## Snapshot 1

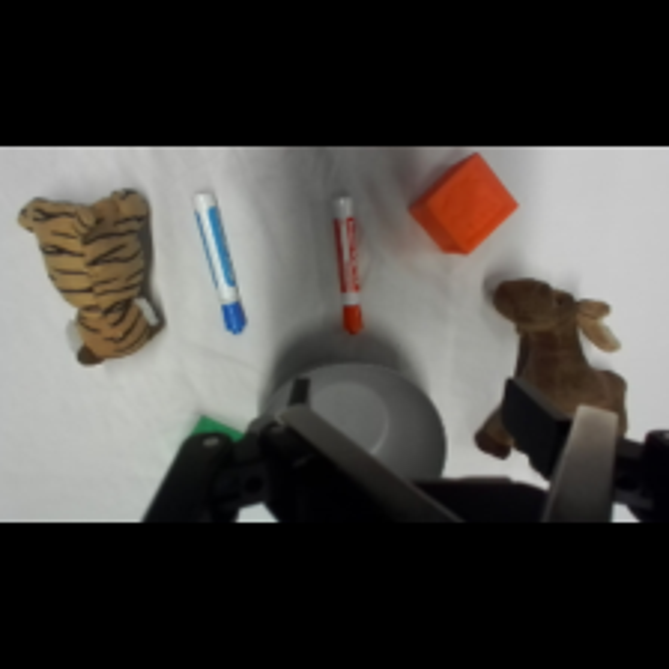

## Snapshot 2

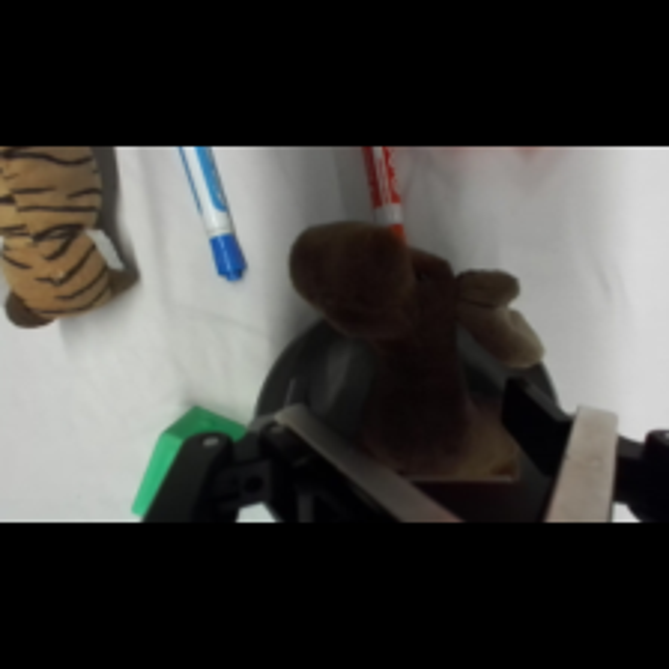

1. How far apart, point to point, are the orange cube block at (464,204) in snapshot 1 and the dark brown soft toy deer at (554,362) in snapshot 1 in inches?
6.3 inches.
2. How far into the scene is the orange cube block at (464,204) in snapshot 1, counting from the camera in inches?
11.1 inches.
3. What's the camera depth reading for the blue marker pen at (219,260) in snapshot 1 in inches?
12.4 inches.
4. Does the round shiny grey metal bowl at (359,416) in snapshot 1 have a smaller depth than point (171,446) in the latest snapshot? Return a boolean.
False
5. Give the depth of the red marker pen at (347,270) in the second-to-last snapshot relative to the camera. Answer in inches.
12.7 inches.
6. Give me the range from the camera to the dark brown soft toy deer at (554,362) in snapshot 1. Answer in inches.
12.5 inches.
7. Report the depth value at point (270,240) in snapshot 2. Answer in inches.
9.6 inches.
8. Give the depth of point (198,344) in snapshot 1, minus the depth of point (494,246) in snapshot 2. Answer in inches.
4.1 inches.
